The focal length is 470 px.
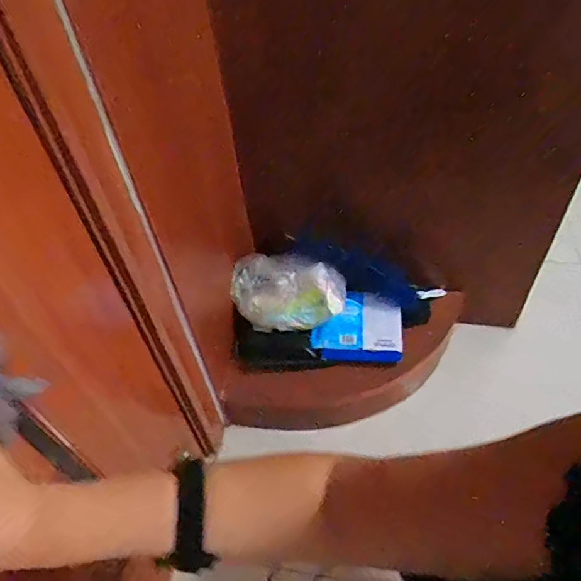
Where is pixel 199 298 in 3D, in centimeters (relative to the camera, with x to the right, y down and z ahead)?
(-17.1, 1.5, 89.0)

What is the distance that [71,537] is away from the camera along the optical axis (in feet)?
1.10

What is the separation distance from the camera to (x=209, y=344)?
0.92 m

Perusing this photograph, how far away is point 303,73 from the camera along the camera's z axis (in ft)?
2.07

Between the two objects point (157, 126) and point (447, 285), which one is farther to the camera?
point (447, 285)

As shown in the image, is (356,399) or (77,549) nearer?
(77,549)

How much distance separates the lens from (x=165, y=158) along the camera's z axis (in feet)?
2.68

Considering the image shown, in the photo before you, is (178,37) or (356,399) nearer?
(178,37)

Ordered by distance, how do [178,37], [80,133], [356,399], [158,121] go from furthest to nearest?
[356,399] > [158,121] > [178,37] > [80,133]

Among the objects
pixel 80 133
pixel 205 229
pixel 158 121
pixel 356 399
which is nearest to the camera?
pixel 80 133

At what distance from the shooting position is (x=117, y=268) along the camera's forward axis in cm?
54.1

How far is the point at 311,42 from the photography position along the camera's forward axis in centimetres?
56.8

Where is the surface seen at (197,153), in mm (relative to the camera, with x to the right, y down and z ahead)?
(-161, -237, 815)

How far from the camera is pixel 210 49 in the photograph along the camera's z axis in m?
0.70

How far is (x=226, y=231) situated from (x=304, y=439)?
0.43 m

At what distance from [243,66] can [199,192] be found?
233mm

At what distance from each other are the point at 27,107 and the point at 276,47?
0.35m

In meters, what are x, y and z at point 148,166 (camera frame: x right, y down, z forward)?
(-0.247, -0.214, 0.819)

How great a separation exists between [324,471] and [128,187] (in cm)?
36.8

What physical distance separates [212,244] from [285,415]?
14.73 inches

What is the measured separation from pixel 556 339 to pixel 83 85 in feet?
2.98

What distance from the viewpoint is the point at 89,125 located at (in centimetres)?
45.4

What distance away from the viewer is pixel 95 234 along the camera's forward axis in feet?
1.63
